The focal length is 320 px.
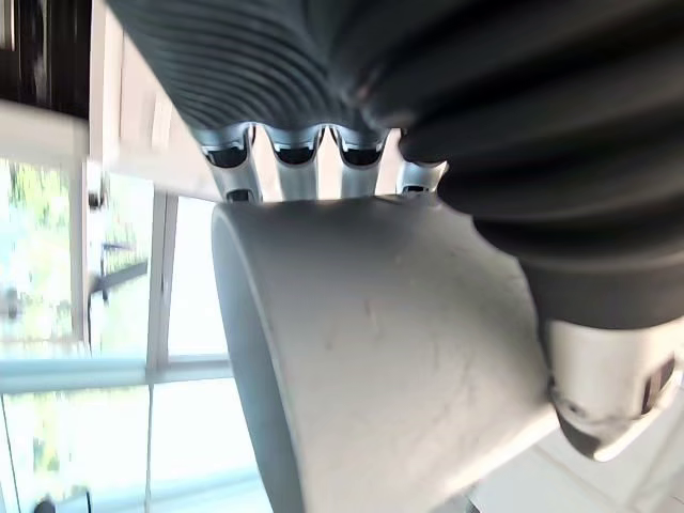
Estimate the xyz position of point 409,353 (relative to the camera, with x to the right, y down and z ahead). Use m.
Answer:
(0.012, 0.018, 0.067)

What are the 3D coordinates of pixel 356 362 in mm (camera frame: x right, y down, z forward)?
(1, 19, 63)

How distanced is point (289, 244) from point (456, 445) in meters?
0.055

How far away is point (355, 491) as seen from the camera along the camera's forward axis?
6.1cm

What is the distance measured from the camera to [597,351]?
6.3 centimetres

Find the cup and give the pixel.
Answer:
[374,352]

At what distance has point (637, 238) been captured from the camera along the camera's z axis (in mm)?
51

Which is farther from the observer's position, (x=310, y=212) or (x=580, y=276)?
(x=310, y=212)

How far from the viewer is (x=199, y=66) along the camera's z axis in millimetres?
69

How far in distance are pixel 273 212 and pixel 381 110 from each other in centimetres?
3.4

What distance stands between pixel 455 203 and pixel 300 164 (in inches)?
3.39

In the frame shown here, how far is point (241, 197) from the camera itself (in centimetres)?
13.4

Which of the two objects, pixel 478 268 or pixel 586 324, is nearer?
pixel 586 324

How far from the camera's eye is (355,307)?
68mm

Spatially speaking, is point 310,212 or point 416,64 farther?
point 310,212

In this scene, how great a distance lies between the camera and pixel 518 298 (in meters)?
0.081

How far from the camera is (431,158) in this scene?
63 mm
